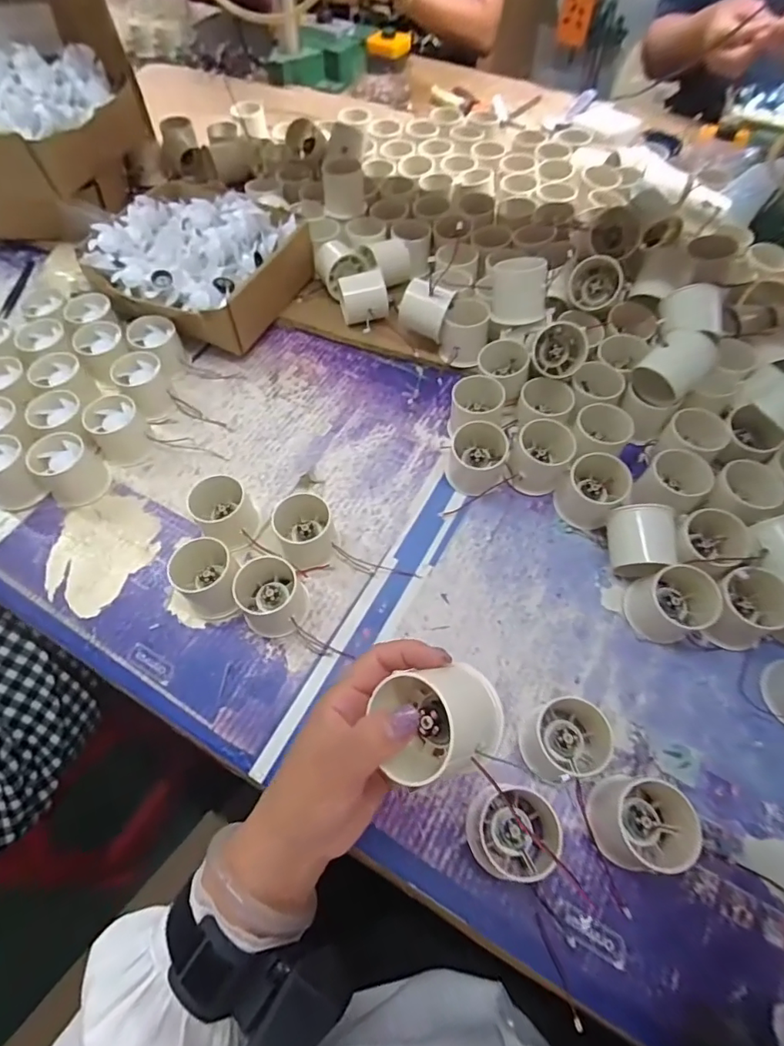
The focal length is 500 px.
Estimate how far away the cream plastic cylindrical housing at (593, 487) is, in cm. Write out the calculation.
Edges: (620, 459), (563, 521)
Physical span ~ 7.7 cm
Apparent span = sqrt((620 - 563)**2 + (521 - 459)**2) = 84 px
Depth = focal length * physical span / apparent span = 500 * 7.7 / 84 = 45.8 cm
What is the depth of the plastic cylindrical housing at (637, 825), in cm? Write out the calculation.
Edges: (588, 825), (701, 825)
Physical span ~ 7.6 cm
Apparent span = 701 - 588 = 113 px
Depth = focal length * physical span / apparent span = 500 * 7.6 / 113 = 33.6 cm
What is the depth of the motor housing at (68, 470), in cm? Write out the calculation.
Edges: (39, 439), (97, 499)
Physical span ~ 8.3 cm
Apparent span = sqrt((97 - 39)**2 + (499 - 439)**2) = 83 px
Depth = focal length * physical span / apparent span = 500 * 8.3 / 83 = 50.0 cm
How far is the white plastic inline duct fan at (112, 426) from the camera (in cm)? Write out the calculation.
Edges: (98, 398), (137, 463)
Physical span ~ 7.9 cm
Apparent span = sqrt((137 - 98)**2 + (463 - 398)**2) = 76 px
Depth = focal length * physical span / apparent span = 500 * 7.9 / 76 = 52.0 cm
